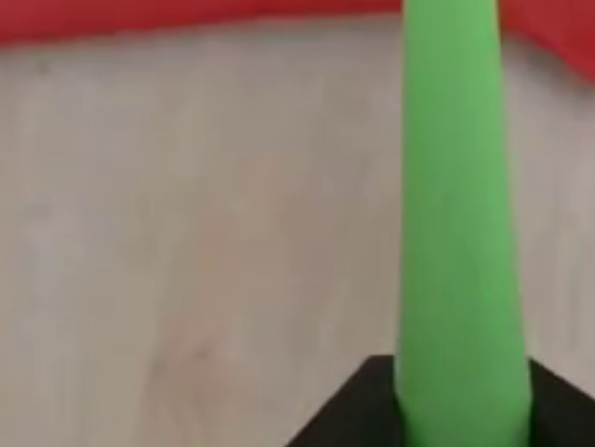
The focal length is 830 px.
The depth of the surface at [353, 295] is 16.4 cm.
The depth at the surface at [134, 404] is 16.8 cm.
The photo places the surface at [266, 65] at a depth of 16.0 cm.
